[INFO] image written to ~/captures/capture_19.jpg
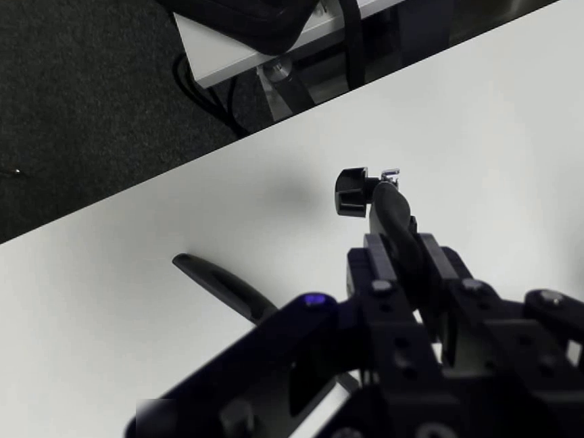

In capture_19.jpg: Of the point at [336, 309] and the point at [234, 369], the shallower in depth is the point at [234, 369].
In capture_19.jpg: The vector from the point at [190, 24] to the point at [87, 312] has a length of 34.9 cm.
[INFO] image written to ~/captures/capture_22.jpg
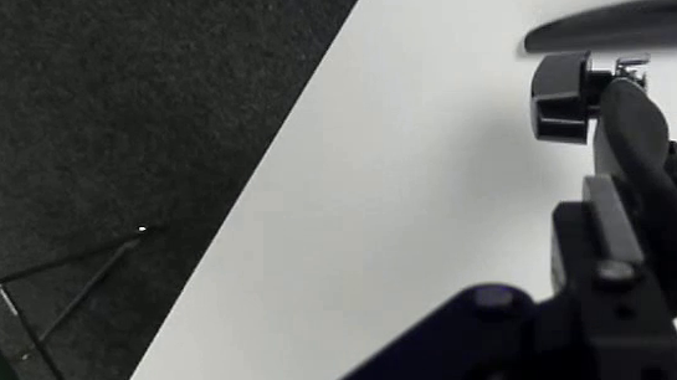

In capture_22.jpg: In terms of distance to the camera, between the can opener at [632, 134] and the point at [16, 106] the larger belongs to the point at [16, 106].
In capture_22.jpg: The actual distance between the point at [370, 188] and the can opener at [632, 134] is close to 31.9 cm.
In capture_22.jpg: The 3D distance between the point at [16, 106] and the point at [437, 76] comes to 142.3 cm.
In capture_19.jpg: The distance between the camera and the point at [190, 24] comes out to 53.1 cm.
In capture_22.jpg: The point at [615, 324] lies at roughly 10.8 cm from the camera.
